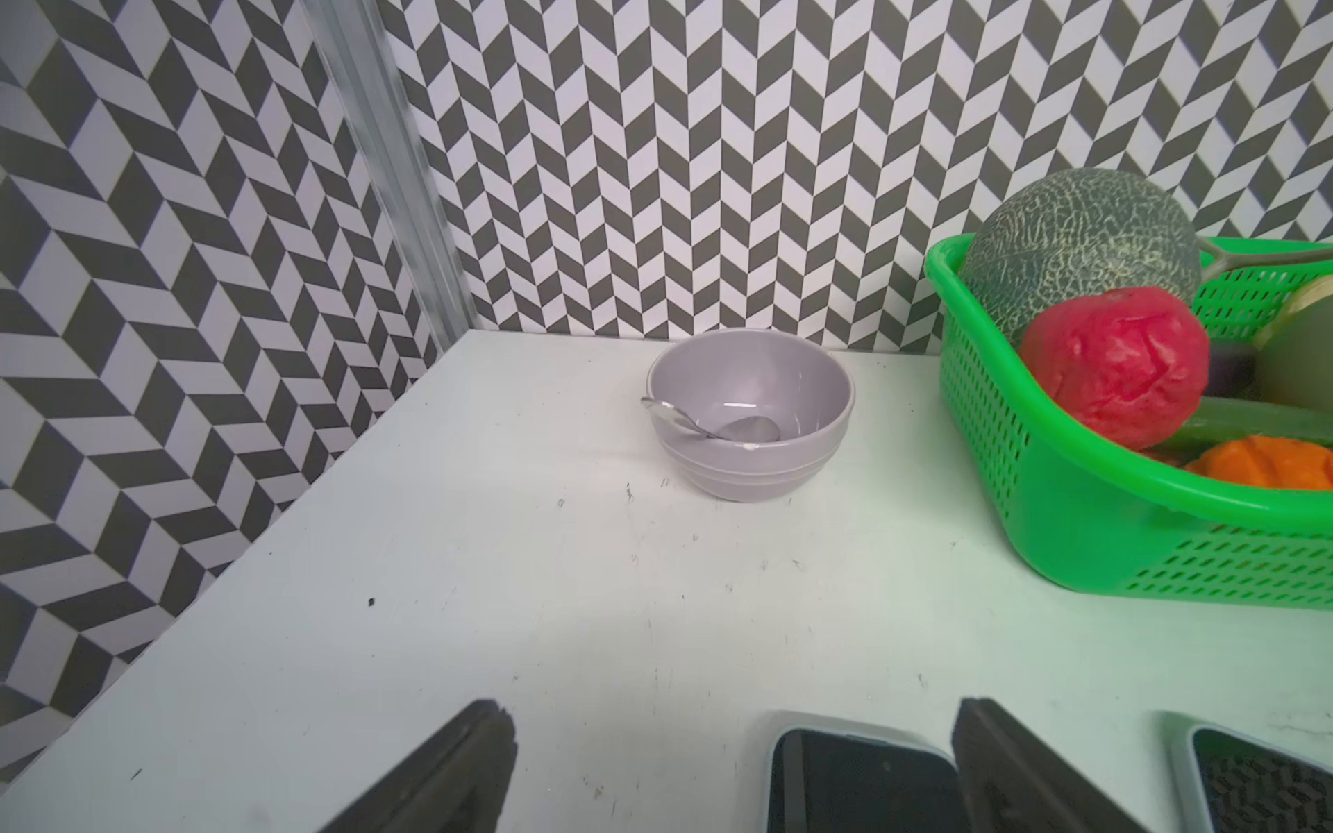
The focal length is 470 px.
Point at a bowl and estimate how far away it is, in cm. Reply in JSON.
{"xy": [750, 468], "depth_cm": 25.0}
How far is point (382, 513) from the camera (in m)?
0.28
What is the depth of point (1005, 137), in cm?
34.3
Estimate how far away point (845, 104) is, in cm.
34.3
